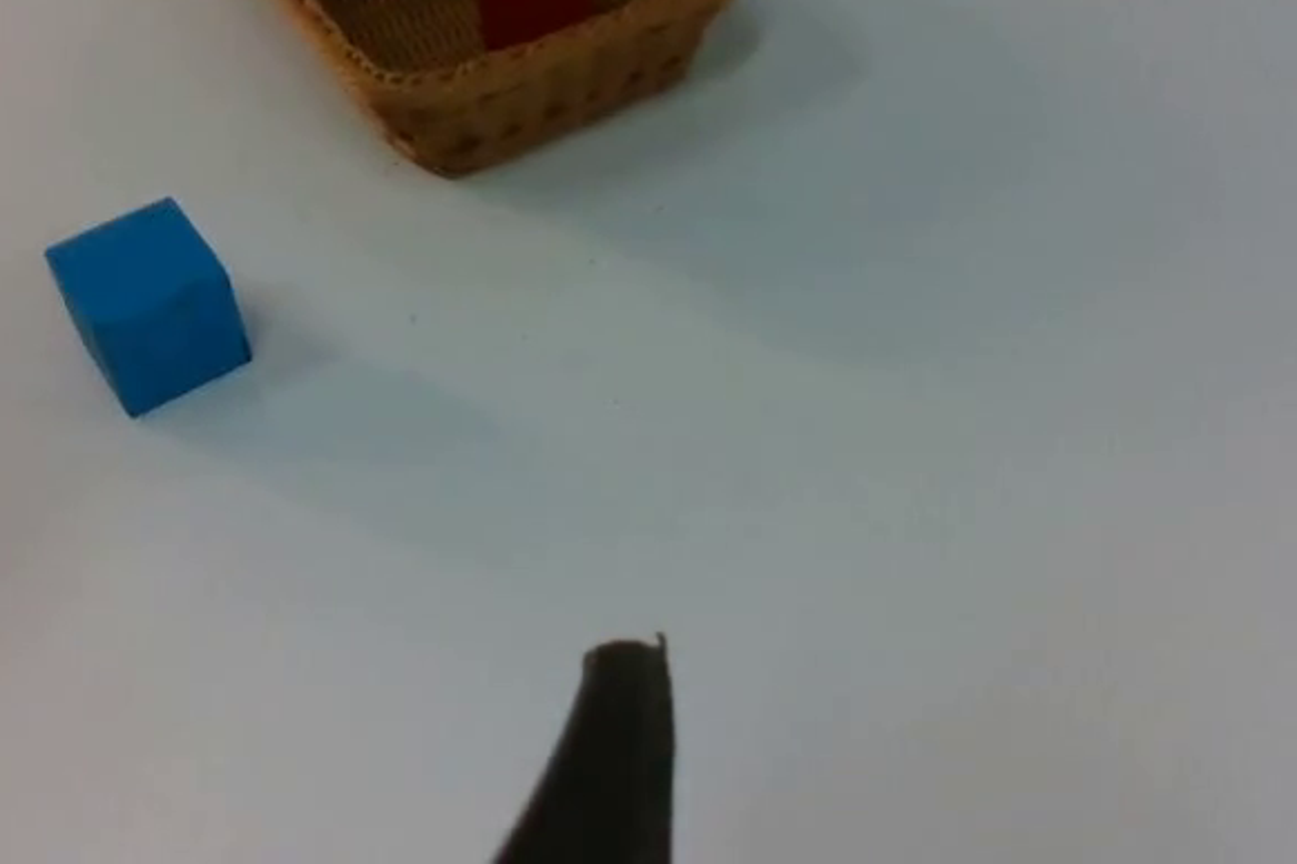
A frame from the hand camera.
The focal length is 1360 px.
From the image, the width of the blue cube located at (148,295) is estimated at fifty-three millimetres.
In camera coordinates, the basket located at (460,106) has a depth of five hundred thirty-two millimetres.
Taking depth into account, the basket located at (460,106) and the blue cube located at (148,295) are one hundred forty-one millimetres apart.
